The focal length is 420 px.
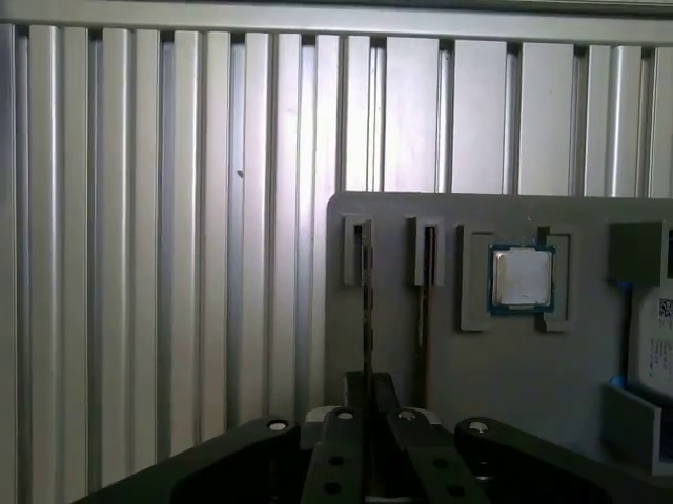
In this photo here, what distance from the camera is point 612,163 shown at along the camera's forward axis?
0.24 meters

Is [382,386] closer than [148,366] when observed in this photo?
Yes

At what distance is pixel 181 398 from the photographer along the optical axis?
9.37 inches

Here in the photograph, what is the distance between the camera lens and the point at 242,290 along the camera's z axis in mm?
237

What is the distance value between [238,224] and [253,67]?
8.9cm

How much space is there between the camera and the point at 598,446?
0.779 ft

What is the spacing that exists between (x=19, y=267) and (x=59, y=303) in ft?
0.10

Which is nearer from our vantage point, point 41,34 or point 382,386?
point 382,386

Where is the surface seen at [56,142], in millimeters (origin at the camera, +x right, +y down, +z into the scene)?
(-158, -65, 231)

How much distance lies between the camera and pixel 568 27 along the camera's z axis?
236mm

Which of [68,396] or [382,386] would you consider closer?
[382,386]

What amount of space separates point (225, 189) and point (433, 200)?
0.12 meters

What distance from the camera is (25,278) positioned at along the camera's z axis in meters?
0.23

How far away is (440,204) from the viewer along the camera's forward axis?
0.23 metres

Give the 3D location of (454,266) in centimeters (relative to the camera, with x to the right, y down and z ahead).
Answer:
(6.5, 0.5, 22.8)

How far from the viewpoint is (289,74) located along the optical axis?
0.766ft

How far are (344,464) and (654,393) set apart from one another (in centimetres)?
20.7
